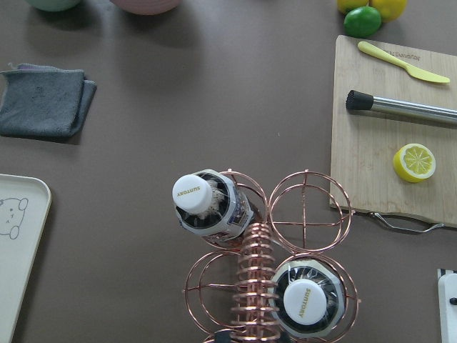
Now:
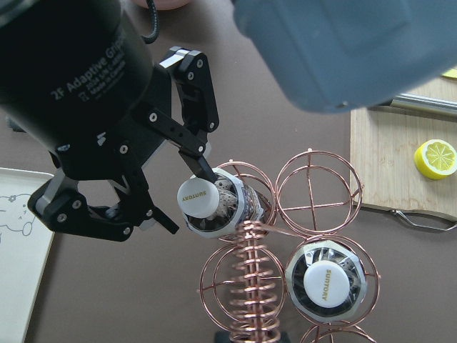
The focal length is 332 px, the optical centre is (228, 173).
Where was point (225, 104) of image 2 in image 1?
[209, 109]
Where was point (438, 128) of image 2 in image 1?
[417, 132]
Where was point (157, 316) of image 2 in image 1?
[141, 317]
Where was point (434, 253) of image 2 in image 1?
[411, 254]
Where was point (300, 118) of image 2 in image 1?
[283, 123]
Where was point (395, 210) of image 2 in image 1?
[373, 213]
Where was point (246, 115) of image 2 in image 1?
[230, 119]
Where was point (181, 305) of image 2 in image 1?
[165, 306]
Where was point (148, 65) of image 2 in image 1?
moved
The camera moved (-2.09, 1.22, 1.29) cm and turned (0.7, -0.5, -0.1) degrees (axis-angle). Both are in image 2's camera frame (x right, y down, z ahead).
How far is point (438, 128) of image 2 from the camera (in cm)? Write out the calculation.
In image 1: (417, 132)
Lens distortion: small
With the camera's turn undone = (417, 132) rotated by (-0.7, 0.5, 0.1) degrees = (421, 136)
Shift in x = 421 - 438 = -17 px
Pixels from centre = 421 - 228 = 193 px
Depth = (focal length * move right - pixels from centre * move ahead) / shift = (332 * (-2.09) - 193 * 1.29) / (-17) = (-693.88 - 248.97) / (-17) = -942.85 / (-17) = 55.5 cm
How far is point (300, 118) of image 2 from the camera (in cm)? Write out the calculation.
In image 1: (283, 123)
Lens distortion: small
With the camera's turn undone = (283, 123) rotated by (-0.7, 0.5, 0.1) degrees = (286, 127)
Shift in x = 286 - 300 = -14 px
Pixels from centre = 286 - 228 = 58 px
Depth = (focal length * move right - pixels from centre * move ahead) / shift = (332 * (-2.09) - 58 * 1.29) / (-14) = (-693.88 - 74.82) / (-14) = -768.7 / (-14) = 54.9 cm
